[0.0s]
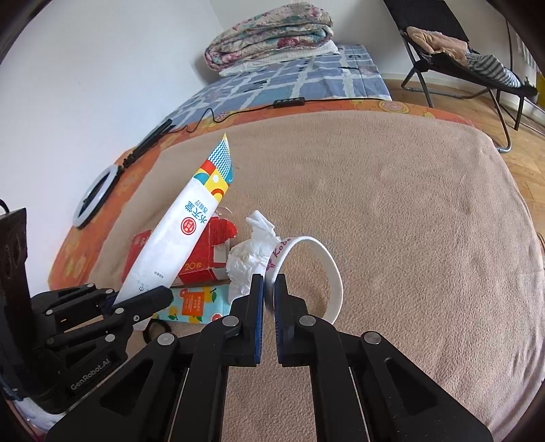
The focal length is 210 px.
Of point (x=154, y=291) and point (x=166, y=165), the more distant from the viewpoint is point (x=166, y=165).
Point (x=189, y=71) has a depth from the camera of 93cm.
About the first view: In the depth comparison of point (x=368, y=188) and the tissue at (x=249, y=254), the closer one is the tissue at (x=249, y=254).
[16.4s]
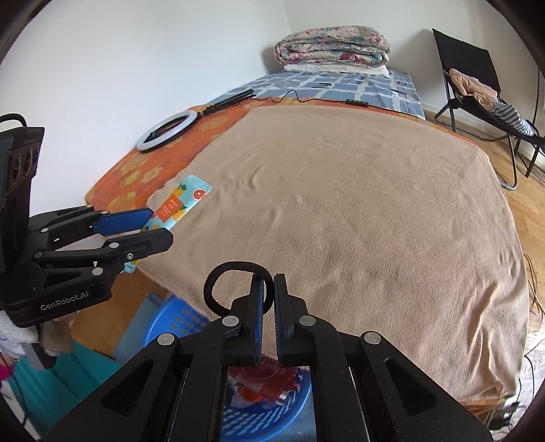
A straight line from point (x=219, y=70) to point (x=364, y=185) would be 106cm long.
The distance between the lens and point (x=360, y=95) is 60cm.
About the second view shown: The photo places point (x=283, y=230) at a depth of 25cm.
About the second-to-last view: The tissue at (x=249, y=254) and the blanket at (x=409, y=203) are 16cm apart.
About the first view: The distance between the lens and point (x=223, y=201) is 25cm.
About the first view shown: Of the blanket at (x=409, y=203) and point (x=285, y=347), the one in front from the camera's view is point (x=285, y=347).
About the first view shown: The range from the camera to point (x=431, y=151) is 19cm.
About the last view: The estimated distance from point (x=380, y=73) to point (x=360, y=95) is 58cm.
